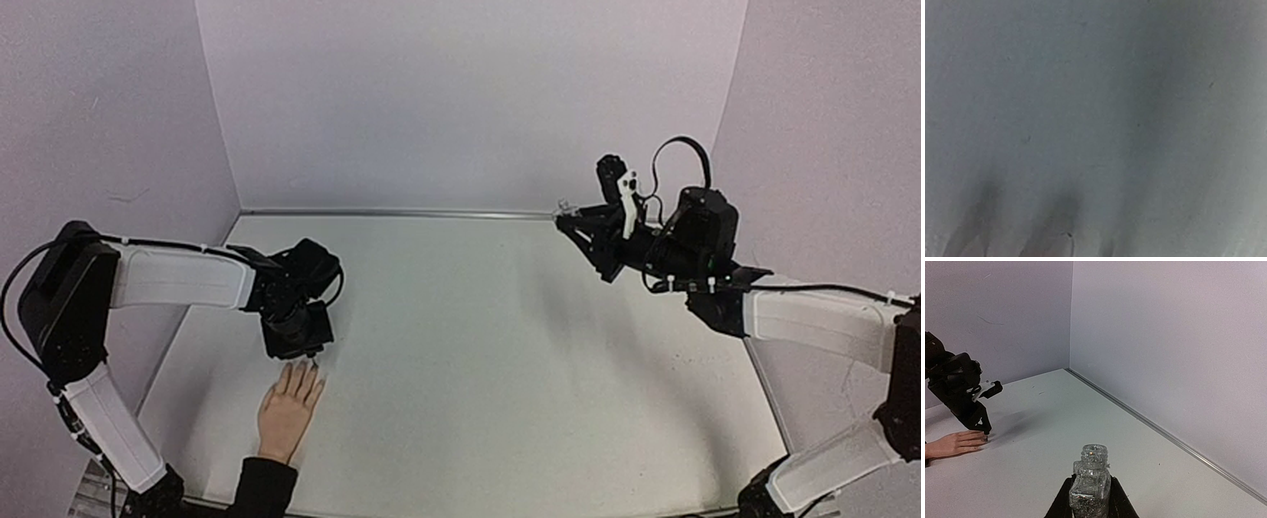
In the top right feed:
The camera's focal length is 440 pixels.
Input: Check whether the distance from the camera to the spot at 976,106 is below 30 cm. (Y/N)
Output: Y
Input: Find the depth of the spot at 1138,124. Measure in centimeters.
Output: 13.4
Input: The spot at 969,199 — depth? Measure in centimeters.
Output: 13.4
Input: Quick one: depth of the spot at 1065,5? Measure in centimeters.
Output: 13.0
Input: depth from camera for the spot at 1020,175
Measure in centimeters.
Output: 13.4
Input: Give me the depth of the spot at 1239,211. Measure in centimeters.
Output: 13.8
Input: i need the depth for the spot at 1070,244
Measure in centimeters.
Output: 13.5
